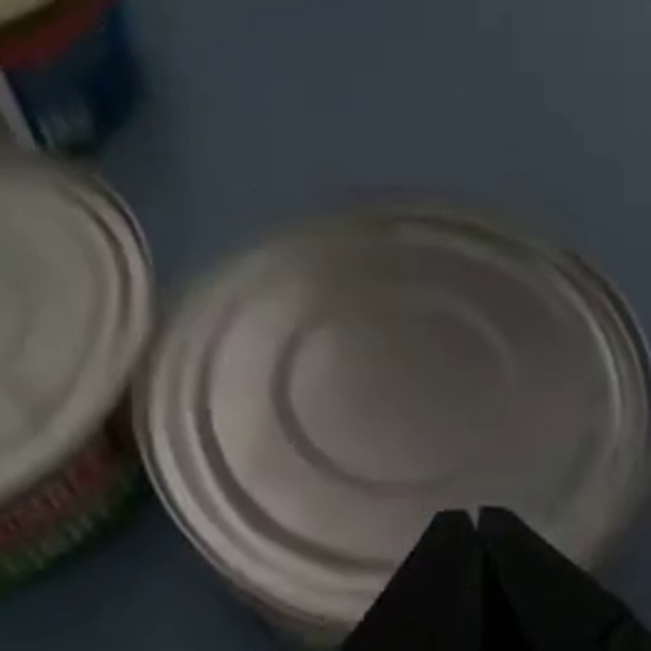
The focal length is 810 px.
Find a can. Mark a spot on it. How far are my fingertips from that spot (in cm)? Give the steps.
Where the fingertips would meet: pixel (469, 545), depth: about 10.9 cm
Can: pixel (402, 375), depth: about 13.0 cm
Forward = object depth - fingertip depth = 13.0 - 10.9 = 2.1 cm
Right of the fingertips: about -0.9 cm
Down from the fingertips: about -2.4 cm
Straight-line distance = sqrt(forward^2 + right^2 + down^2) = sqrt(2.1^2 + (-0.9)^2 + (-2.4)^2) = 3.3 cm
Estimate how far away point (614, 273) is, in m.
0.189
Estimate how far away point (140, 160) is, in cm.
20.7
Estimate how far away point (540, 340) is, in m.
0.132
